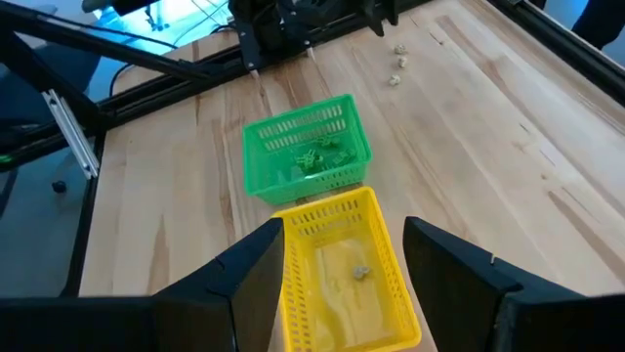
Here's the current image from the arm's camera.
Question: I need to center on the green basket at (x=280, y=137). Shift left or right? Tell me briefly.
Answer: That's left.

Question: how far to the yellow basket at (x=346, y=309) from the fingertips
Tell me briefly.
Answer: Something like 24.7 cm.

